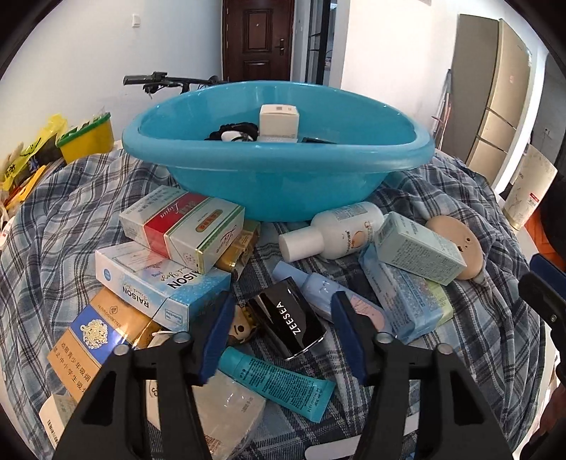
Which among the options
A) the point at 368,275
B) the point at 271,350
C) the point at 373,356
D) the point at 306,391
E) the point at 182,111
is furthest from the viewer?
the point at 182,111

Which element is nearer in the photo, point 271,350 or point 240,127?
point 271,350

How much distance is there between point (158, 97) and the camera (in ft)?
3.547

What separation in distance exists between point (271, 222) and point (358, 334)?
0.138m

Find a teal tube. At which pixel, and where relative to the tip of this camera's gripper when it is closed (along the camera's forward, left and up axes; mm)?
(276, 380), offset (-27, 3, -45)

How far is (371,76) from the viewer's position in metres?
1.112

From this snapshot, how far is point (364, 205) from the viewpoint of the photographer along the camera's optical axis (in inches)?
6.78

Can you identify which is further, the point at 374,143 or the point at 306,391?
the point at 374,143

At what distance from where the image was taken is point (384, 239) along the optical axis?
0.139m

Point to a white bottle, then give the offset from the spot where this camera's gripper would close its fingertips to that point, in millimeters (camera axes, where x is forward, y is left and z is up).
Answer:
(333,230), offset (27, -37, 41)

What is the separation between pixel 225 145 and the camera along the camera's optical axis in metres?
0.099

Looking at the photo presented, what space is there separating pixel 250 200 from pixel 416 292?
0.456 ft

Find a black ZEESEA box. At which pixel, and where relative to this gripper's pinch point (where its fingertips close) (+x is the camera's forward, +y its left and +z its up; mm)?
(287, 318), offset (-21, -3, -7)

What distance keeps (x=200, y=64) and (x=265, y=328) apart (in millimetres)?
2800

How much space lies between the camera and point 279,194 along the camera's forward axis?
0.487 ft

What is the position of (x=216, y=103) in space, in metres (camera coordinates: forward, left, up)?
(0.292, 0.107, 0.219)

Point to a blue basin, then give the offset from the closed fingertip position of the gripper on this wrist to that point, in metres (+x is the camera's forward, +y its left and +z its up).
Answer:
(279,159), offset (-0.033, 0.001, 0.072)

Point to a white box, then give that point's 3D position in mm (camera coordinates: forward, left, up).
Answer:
(278,122), at (287, 6, 171)

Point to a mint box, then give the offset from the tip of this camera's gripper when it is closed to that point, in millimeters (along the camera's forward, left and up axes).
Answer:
[419,249], offset (-2, -94, 27)

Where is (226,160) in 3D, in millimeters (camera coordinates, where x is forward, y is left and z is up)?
(98, 27, 38)

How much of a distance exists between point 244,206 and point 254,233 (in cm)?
2.5

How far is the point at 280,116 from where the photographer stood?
28.1cm

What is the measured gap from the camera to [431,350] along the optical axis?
64 millimetres
